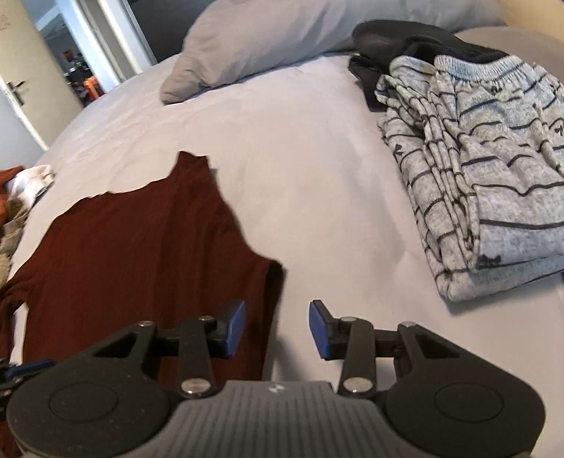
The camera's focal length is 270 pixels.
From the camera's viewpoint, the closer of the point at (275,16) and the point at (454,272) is the point at (454,272).
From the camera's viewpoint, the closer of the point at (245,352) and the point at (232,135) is the point at (245,352).
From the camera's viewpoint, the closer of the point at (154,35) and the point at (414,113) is the point at (414,113).
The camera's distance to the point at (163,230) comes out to 28 cm.
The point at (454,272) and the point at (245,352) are 15 cm apart.
